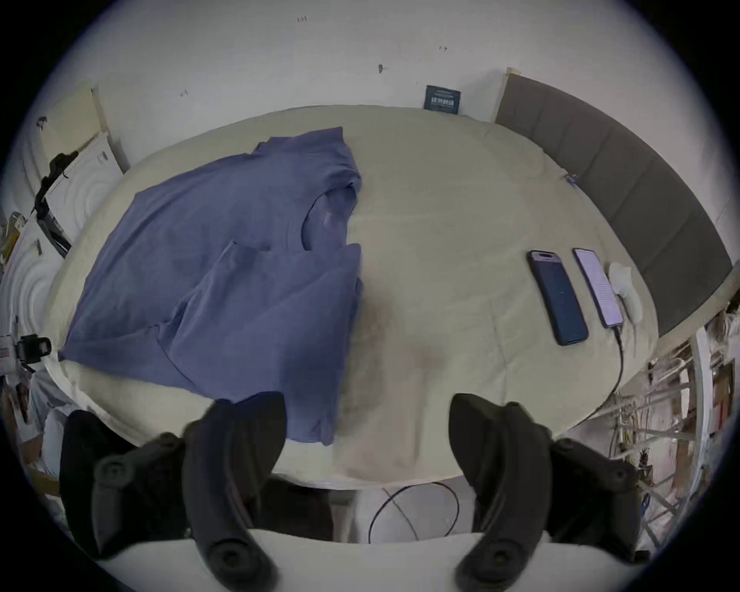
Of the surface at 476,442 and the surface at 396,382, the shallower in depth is the surface at 476,442.
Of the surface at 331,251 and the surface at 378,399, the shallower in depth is the surface at 378,399.
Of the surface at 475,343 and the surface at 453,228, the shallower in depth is the surface at 475,343.
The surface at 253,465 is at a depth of 6 cm.
